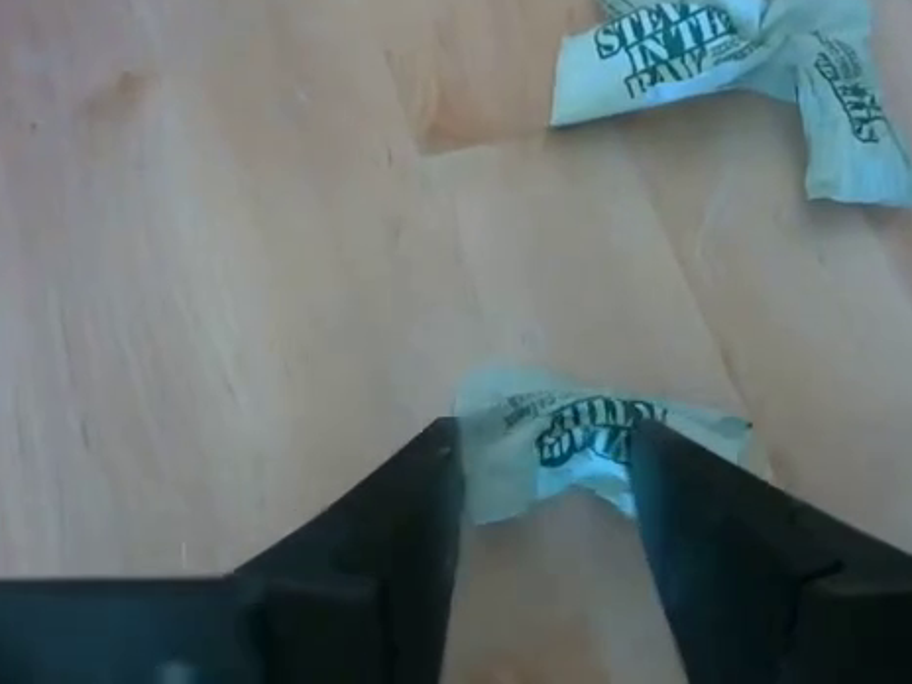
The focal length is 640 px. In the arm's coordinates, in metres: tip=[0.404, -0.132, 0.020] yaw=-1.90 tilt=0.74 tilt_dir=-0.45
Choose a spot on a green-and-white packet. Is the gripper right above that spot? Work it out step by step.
Green-and-white packet: at (545, 427)
Spot straight below the gripper: (549, 448)
Offset right in the image: about -0.002 m
Offset up in the image: about 0.002 m
Image right, in the arm's axes = (cos(yaw), sin(yaw)) = (cos(-1.90), sin(-1.90)) = (-0.323, -0.946)
Image up, in the arm's axes = (-sin(yaw), cos(yaw)) = (0.946, -0.323)
Move = offset right * image right + offset up * image up = -0.002 * (-0.323, -0.946) + 0.002 * (0.946, -0.323) = (0.003, 0.001) m
Target = tip + move = (0.404, -0.132) + (0.003, 0.001) = (0.407, -0.131) m
Length of the move = sqrt(0.003^2 + 0.001^2) = 0.003 m
Lined up (within 0.02 m)? 0.003 < 0.02, so yes
